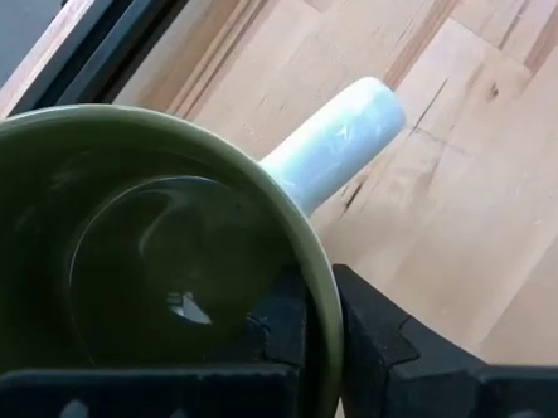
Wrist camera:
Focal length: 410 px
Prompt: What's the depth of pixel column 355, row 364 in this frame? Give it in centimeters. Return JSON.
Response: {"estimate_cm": 7.3}

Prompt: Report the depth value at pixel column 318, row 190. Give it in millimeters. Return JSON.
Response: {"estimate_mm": 110}

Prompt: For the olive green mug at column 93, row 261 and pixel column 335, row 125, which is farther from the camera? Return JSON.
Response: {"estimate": "olive green mug at column 93, row 261"}

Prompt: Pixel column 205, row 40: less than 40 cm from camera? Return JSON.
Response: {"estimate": true}

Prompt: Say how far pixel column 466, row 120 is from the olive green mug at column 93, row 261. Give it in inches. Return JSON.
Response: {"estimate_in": 6.0}

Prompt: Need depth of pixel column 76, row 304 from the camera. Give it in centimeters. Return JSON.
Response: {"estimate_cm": 13.3}

